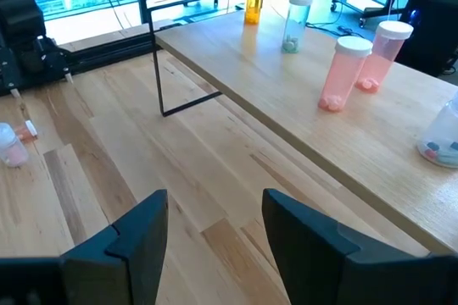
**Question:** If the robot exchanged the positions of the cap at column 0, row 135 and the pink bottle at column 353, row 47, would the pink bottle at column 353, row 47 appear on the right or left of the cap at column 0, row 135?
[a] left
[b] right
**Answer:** a

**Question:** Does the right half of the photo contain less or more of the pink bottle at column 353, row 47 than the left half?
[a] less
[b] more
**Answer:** b

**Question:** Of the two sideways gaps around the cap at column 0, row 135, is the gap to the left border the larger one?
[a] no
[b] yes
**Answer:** a

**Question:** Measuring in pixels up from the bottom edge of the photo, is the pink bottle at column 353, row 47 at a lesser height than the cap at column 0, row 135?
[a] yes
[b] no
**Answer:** b

